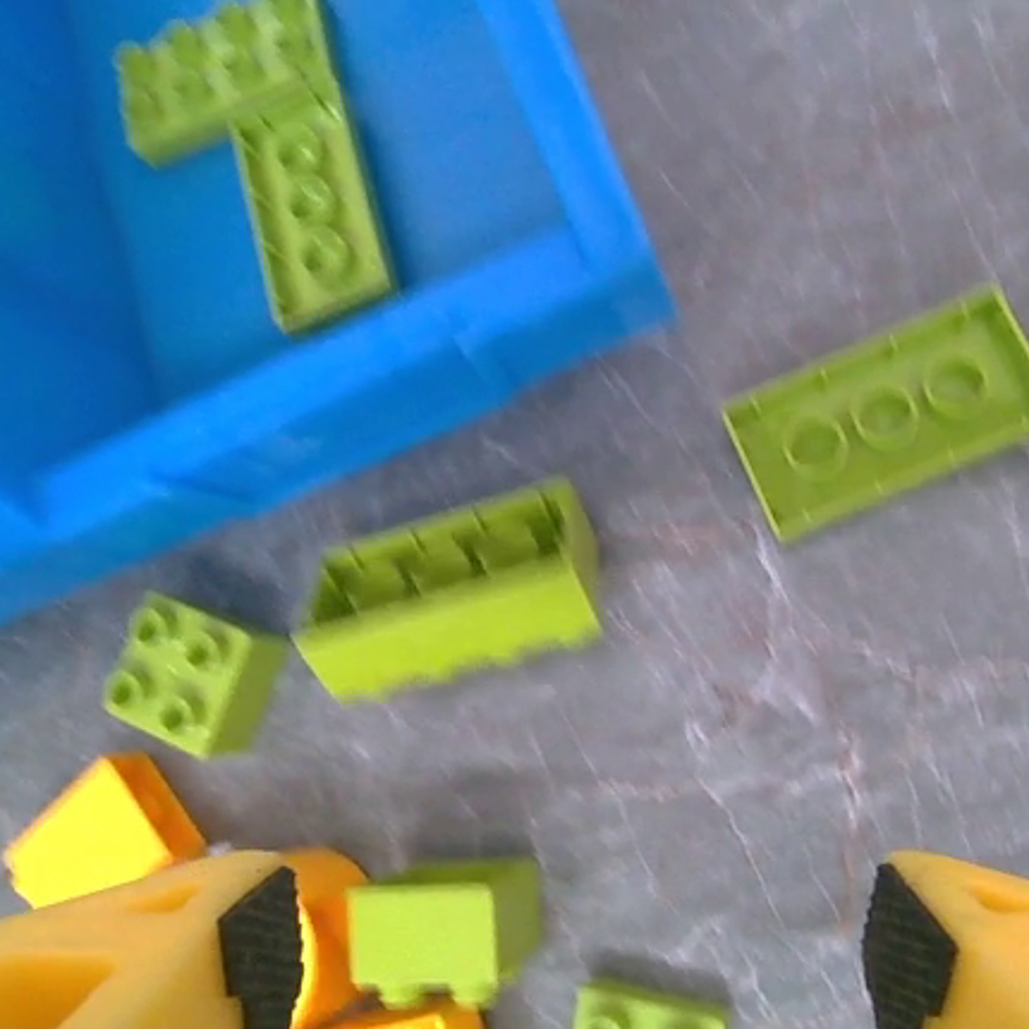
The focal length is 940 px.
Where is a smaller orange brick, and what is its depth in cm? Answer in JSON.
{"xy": [116, 826], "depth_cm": 22.8}
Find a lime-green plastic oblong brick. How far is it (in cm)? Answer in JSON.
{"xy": [195, 680], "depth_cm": 22.4}
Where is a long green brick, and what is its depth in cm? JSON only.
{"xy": [295, 144], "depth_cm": 25.1}
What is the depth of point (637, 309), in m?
0.19
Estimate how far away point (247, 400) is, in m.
0.19
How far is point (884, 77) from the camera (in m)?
0.23
